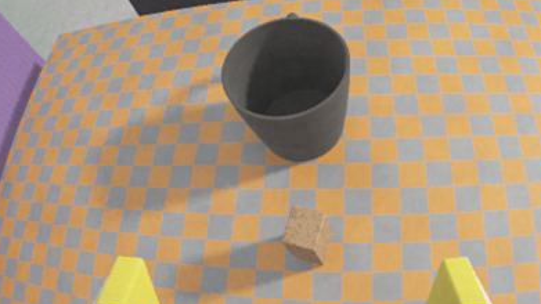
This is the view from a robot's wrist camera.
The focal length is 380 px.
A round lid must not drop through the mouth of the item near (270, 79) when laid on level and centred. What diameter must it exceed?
Around 9.2 centimetres.
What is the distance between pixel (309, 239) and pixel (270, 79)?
Around 16.5 centimetres.
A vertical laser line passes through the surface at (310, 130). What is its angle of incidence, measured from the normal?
Around 85 degrees.
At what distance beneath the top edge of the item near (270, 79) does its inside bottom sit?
Around 8.7 centimetres.
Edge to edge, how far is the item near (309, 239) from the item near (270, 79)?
Around 5.3 centimetres.
